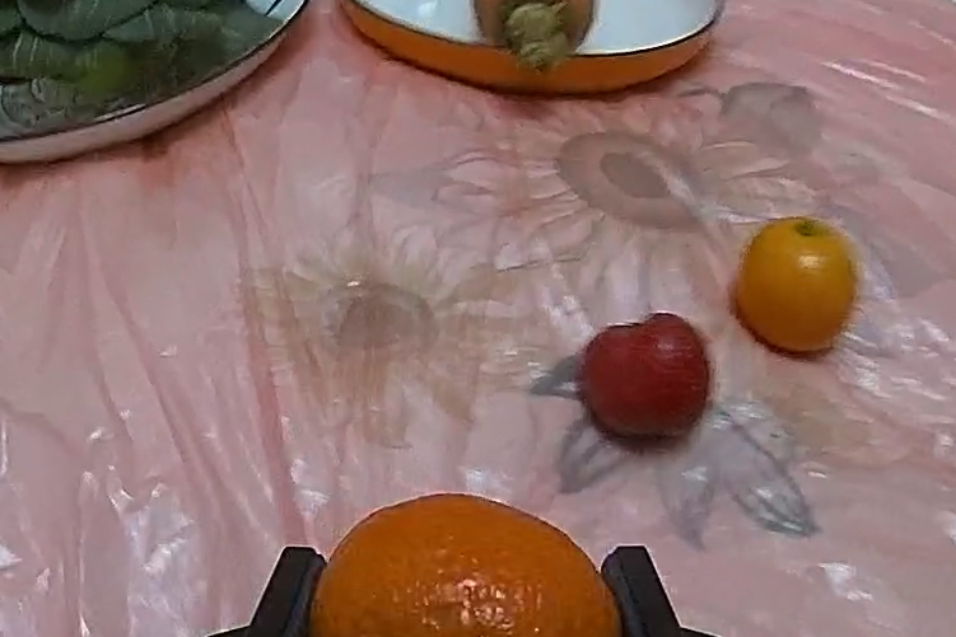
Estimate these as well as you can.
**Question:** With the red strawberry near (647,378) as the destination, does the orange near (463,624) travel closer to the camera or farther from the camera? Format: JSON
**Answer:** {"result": "farther"}

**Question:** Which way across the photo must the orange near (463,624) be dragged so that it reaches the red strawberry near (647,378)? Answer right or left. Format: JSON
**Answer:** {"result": "right"}

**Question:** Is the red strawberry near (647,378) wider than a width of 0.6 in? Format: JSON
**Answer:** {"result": true}

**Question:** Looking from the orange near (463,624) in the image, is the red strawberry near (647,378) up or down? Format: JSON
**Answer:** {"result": "up"}

